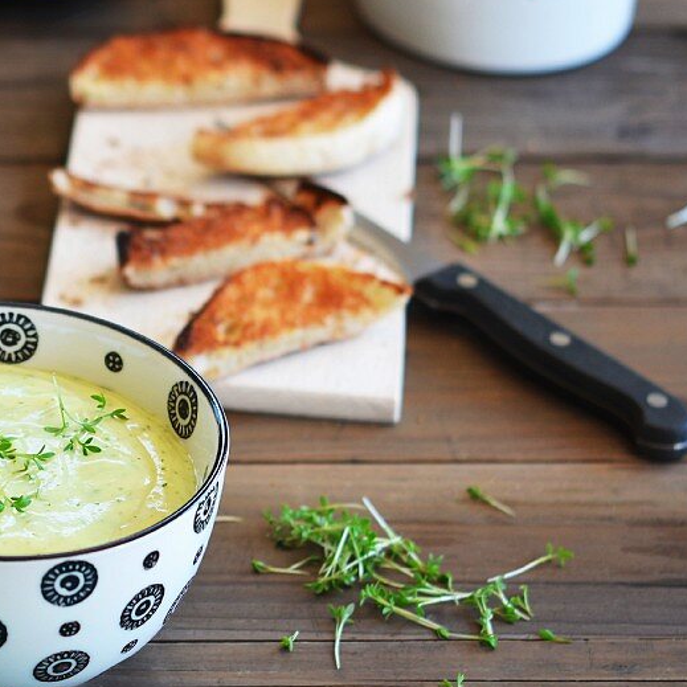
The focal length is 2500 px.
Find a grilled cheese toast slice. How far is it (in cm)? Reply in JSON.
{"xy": [193, 69], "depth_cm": 94.2}
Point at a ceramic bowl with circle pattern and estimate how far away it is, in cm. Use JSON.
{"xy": [3, 595], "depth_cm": 61.9}
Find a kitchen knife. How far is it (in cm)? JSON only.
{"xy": [543, 346], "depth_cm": 79.0}
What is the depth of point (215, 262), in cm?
83.0
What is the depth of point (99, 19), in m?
1.02
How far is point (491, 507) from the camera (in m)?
0.74
